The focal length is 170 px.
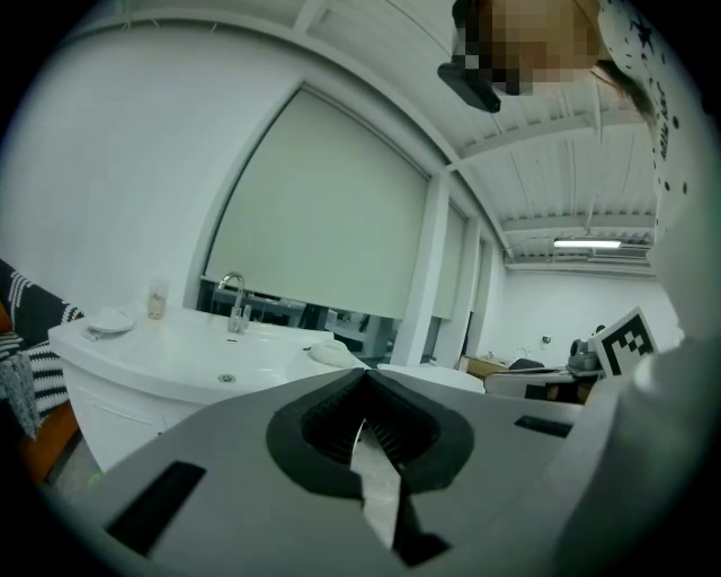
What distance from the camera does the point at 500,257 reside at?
2881 millimetres

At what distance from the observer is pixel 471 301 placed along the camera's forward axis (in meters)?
2.080

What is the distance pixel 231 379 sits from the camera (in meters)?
0.497

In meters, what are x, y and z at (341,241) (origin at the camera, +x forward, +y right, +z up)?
(1.157, -0.142, 0.321)

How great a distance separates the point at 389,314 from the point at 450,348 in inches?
51.46

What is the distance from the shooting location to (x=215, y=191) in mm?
580

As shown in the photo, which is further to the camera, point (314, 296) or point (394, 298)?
point (394, 298)

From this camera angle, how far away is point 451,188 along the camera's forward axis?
1.770 metres

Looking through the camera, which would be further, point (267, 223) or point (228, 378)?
point (267, 223)

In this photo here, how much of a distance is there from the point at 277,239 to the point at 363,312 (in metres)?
0.796

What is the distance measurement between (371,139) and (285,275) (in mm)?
1370

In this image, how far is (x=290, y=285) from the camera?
98.8cm

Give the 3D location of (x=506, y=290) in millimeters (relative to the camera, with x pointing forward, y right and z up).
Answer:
(3182, 3268, -59)

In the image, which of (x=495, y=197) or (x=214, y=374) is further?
(x=495, y=197)

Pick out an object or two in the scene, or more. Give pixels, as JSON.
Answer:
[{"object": "white vanity cabinet", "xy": [132, 394]}]

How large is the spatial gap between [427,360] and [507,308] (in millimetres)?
2617

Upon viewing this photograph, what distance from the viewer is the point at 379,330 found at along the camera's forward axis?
183.1 cm

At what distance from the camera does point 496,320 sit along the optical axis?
297.6cm
